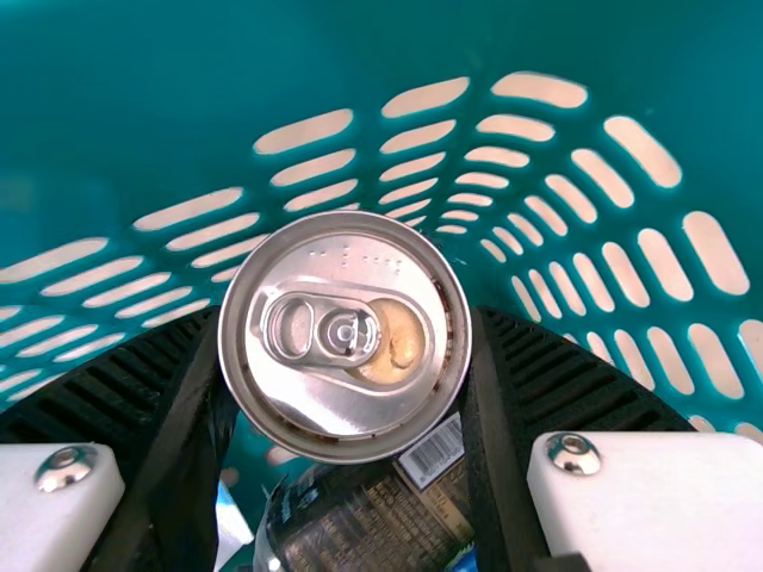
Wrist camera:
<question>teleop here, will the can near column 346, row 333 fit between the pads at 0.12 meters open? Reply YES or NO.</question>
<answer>YES</answer>
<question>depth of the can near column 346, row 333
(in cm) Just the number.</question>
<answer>10.6</answer>
